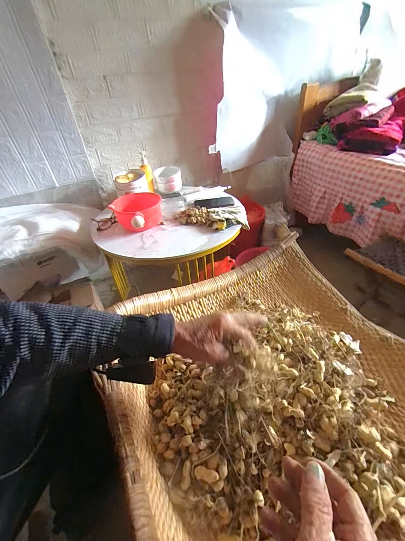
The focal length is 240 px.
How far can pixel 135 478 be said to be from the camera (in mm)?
333

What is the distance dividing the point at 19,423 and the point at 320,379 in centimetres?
53.2

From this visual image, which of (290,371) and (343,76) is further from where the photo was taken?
(343,76)

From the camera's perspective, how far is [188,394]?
47.5cm

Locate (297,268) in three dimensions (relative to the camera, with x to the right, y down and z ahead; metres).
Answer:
(0.303, -0.008, 0.756)

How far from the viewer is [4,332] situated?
29.6 centimetres

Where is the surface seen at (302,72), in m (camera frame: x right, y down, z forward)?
(0.549, -1.086, 1.270)

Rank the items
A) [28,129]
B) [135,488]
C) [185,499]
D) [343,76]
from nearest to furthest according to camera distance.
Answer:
1. [135,488]
2. [185,499]
3. [28,129]
4. [343,76]

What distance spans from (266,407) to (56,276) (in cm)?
101.4

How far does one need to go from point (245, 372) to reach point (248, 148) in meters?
1.24

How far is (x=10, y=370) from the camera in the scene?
0.30 meters

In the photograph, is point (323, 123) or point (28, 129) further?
point (323, 123)

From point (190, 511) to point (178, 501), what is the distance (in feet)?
0.08

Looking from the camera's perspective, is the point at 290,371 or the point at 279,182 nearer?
the point at 290,371

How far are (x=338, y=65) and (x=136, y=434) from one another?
1.89m

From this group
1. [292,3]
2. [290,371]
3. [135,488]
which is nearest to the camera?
[135,488]

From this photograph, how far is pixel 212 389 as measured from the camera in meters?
0.46

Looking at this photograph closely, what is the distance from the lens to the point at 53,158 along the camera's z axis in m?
0.95

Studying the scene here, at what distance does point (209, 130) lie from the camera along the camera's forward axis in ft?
3.52

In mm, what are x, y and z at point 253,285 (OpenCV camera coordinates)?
(159, 46, 747)

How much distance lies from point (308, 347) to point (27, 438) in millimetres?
530

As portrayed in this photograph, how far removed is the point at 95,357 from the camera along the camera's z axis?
34.3 centimetres

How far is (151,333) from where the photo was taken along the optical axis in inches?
13.57
